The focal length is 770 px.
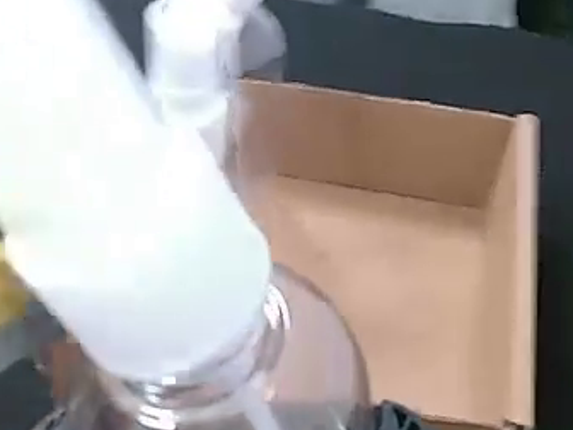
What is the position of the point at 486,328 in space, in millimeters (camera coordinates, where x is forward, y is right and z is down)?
(281, 73, 41)

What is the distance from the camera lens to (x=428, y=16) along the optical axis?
0.551 metres

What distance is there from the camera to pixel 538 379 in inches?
10.98

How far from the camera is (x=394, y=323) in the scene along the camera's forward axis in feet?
0.971

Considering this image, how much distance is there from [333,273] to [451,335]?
0.173ft

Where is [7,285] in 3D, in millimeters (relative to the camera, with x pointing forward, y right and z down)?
(89, -33, 8)

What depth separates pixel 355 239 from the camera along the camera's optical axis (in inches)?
12.85

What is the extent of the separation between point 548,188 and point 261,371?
0.282 meters

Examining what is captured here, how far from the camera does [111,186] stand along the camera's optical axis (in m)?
0.074

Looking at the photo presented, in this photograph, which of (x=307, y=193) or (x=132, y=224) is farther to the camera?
(x=307, y=193)

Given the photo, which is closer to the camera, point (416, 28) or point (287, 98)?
point (287, 98)

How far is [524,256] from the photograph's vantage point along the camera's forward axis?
255 mm

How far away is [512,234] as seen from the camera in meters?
0.272

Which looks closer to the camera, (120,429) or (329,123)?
(120,429)

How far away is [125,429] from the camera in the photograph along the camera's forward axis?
0.098m

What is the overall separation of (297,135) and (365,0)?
0.287m

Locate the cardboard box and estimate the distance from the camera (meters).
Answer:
(408, 244), 0.325 meters

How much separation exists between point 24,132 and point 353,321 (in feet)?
0.781
